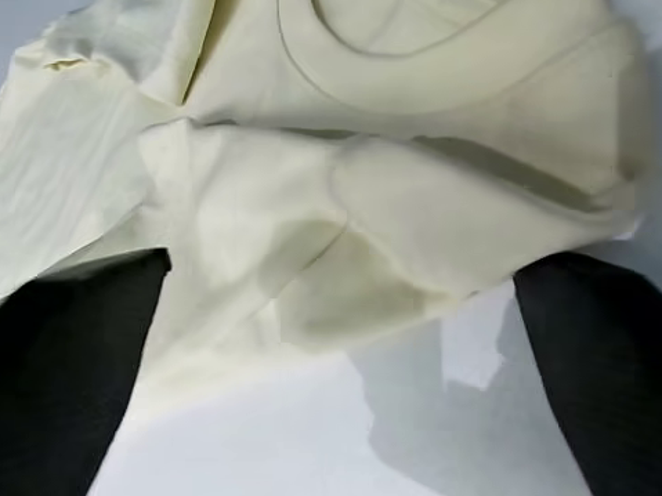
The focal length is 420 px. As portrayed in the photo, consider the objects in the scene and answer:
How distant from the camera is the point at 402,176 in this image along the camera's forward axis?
0.312 ft

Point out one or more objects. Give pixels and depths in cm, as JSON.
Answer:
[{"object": "T-shirt", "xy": [383, 109], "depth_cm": 12.0}]

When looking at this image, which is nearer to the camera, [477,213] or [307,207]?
[477,213]

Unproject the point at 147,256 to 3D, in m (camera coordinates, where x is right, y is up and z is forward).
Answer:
(-0.041, -0.002, 0.097)

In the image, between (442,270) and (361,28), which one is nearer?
(442,270)

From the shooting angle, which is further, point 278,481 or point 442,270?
point 278,481

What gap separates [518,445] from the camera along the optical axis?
9.8 centimetres

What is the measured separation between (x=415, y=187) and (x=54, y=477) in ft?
0.27

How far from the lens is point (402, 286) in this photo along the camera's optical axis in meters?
0.10

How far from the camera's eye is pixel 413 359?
115 millimetres

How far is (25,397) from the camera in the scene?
60mm

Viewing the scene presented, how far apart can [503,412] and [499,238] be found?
1.94 inches

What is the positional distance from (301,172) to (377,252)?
34 millimetres

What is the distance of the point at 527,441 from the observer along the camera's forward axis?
97mm

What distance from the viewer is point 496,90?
9.7cm

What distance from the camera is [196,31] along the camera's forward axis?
0.18 metres

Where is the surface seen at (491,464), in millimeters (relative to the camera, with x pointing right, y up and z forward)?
(40, -54, 100)

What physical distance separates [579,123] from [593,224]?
2.2 centimetres
